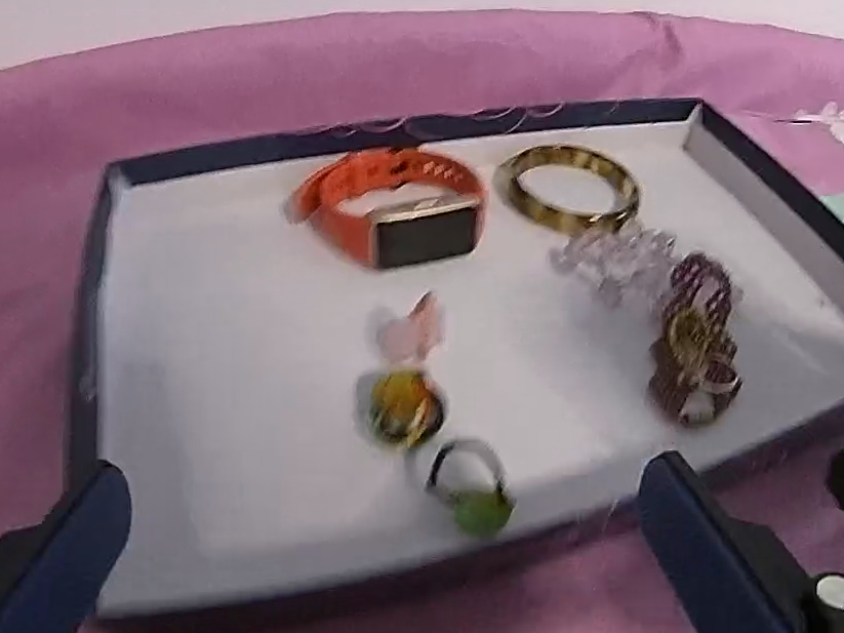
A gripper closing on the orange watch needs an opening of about 0.08 metres.
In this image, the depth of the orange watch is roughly 0.23 metres.
